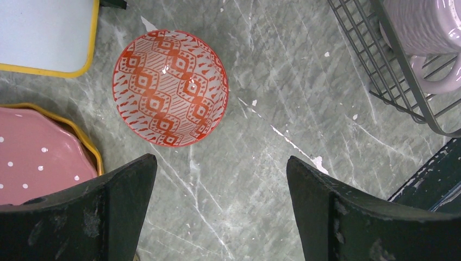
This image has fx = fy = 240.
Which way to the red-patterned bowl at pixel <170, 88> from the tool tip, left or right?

Relative to my fingers, the red-patterned bowl at pixel <170, 88> is on my left.

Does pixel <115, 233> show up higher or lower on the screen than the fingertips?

In the picture, pixel <115, 233> appears lower than the fingertips.

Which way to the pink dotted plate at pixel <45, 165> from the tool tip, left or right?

Relative to my fingers, the pink dotted plate at pixel <45, 165> is on my left.

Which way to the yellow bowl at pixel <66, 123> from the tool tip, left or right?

Relative to my fingers, the yellow bowl at pixel <66, 123> is on my left.

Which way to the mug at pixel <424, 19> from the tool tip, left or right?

Relative to my fingers, the mug at pixel <424, 19> is on my right.

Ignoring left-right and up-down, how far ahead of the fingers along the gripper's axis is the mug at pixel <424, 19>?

Looking down the gripper's axis, the fingertips are behind the mug at pixel <424, 19> by 13.0 centimetres.

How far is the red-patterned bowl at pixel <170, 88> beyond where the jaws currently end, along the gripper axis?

Along the gripper's pointing direction, the red-patterned bowl at pixel <170, 88> lies ahead of the fingertips by 13.7 centimetres.

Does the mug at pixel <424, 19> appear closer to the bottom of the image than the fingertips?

No.

